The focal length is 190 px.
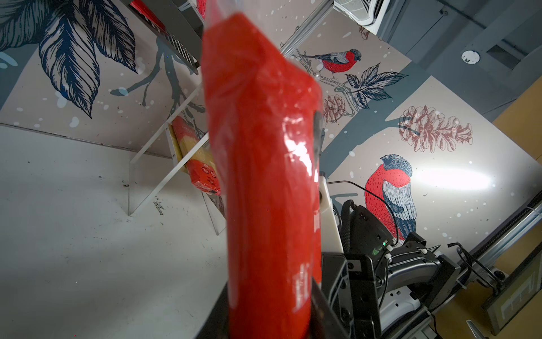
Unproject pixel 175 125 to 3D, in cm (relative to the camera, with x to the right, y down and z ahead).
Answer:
(-27.3, -10.9, 55.0)

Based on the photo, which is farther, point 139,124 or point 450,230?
point 450,230

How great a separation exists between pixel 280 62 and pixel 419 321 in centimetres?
89.5

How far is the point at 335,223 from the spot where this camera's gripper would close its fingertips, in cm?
12.4

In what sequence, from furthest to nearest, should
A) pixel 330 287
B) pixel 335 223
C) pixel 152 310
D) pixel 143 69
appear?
pixel 143 69 → pixel 152 310 → pixel 335 223 → pixel 330 287

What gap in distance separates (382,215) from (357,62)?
580 mm

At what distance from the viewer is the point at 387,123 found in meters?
0.734

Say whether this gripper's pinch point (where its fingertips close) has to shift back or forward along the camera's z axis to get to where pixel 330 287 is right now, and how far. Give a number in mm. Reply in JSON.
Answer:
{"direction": "forward", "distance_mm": 50}

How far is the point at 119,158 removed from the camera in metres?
0.550

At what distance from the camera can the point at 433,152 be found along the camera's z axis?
694 mm

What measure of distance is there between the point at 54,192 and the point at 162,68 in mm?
383

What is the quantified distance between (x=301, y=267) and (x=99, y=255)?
42.4 cm

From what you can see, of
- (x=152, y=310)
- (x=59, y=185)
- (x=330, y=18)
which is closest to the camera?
(x=152, y=310)

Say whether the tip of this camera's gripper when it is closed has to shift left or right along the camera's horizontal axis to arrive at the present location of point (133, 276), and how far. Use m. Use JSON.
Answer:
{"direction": "left", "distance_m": 0.250}

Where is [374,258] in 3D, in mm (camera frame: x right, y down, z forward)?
(139, 115, 252)

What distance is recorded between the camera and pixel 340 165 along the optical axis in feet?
2.508

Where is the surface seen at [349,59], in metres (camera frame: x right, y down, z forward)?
(0.331, -0.412, 0.795)

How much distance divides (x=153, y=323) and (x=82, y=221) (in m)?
0.214

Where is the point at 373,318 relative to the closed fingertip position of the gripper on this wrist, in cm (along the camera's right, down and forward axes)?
(9.2, 7.5, 7.3)

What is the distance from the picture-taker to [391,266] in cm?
32.9

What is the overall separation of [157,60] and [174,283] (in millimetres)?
535

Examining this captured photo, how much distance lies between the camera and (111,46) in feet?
1.436

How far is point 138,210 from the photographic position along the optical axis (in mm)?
436

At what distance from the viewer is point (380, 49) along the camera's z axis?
76.4 centimetres

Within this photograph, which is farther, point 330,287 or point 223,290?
point 330,287

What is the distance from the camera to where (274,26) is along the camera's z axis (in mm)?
736

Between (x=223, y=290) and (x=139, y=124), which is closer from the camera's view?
(x=223, y=290)
